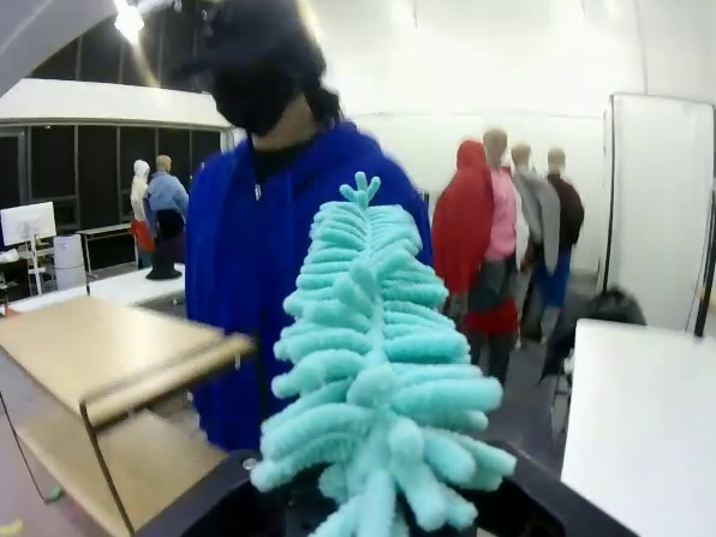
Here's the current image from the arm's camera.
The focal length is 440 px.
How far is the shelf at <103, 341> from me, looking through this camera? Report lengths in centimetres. Approximately 42.4 centimetres.
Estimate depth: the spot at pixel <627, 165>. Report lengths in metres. It's about 2.969 metres away.
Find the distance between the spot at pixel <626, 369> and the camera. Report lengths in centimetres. Roughly 107.3 centimetres.
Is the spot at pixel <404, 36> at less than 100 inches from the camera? No
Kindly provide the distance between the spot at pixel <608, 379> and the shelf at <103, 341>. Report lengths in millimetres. Around 1169 millimetres.
